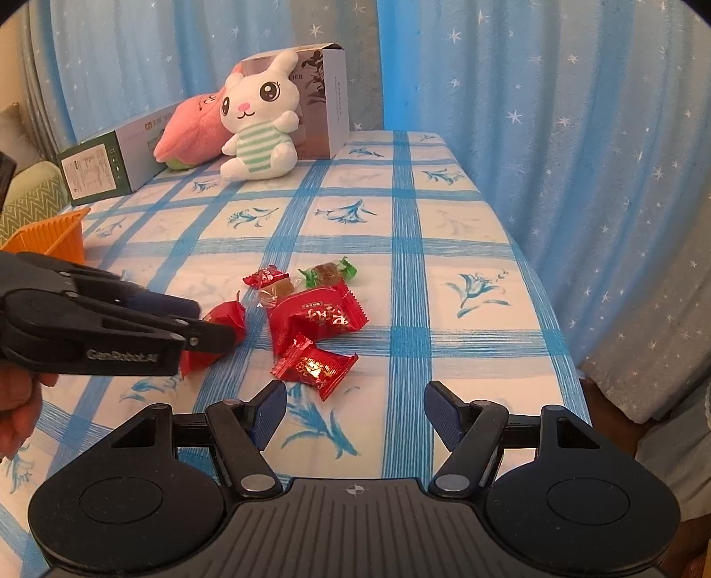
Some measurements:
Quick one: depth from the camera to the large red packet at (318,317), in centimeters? 21 cm
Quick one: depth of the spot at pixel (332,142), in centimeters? 47 cm
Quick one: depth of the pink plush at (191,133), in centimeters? 45 cm
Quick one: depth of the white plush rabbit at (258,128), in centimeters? 38 cm
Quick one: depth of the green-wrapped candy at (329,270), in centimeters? 27 cm
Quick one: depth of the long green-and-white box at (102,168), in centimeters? 43 cm
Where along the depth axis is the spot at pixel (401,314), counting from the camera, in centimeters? 24 cm
